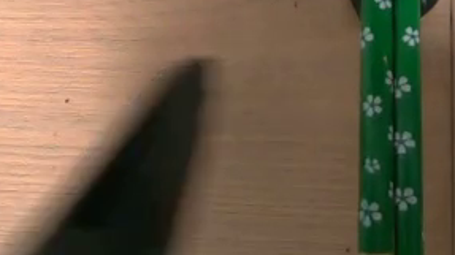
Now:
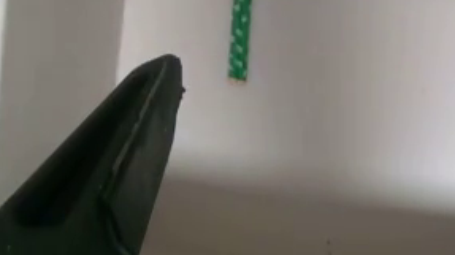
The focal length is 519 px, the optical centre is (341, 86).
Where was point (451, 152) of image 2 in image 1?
out of view
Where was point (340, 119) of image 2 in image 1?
out of view
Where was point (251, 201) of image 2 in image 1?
out of view
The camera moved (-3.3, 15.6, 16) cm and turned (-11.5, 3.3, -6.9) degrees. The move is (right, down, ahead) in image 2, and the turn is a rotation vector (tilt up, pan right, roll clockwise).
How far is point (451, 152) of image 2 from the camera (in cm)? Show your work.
Match in image 1: out of view, so can't triangulate
Estimated depth ~ 38.8 cm
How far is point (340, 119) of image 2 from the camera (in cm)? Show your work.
Match in image 1: out of view, so can't triangulate
Estimated depth ~ 39.3 cm
